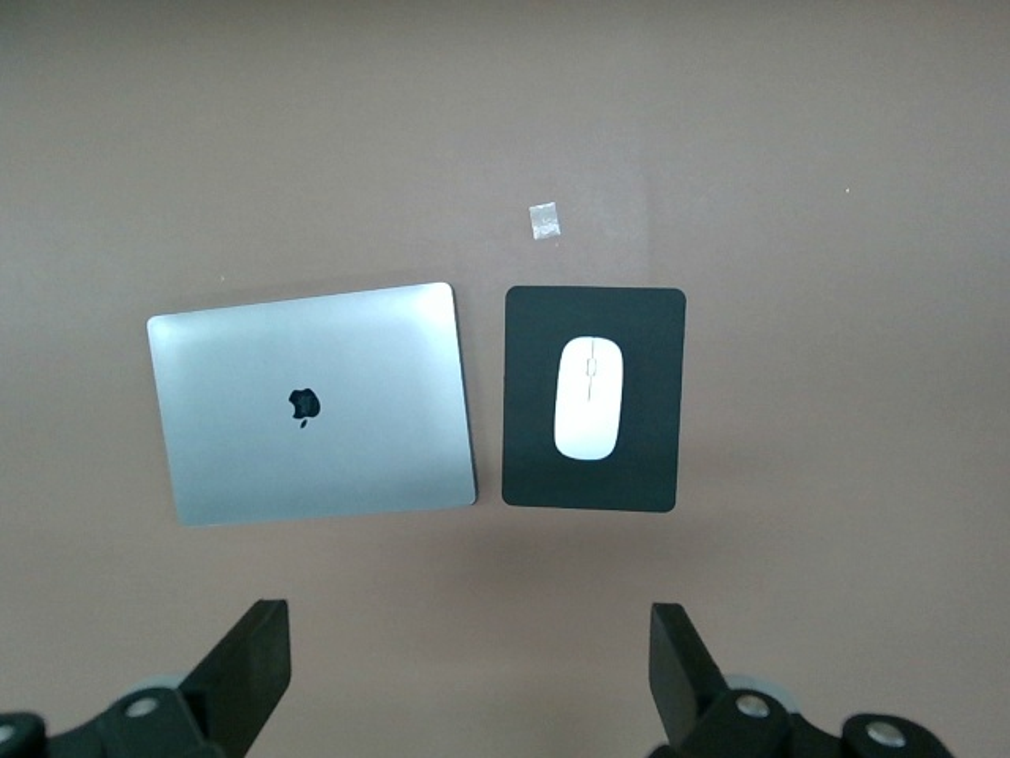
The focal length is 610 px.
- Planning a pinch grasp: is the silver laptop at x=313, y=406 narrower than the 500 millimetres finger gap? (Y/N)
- Y.
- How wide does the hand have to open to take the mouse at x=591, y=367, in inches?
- 2.3 inches.
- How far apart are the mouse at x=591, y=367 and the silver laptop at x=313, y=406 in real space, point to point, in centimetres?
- 26.3 centimetres.
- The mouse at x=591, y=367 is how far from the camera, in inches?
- 22.0 inches.
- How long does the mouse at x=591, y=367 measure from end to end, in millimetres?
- 114 millimetres.
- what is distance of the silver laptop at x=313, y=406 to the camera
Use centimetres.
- 57.8 centimetres.
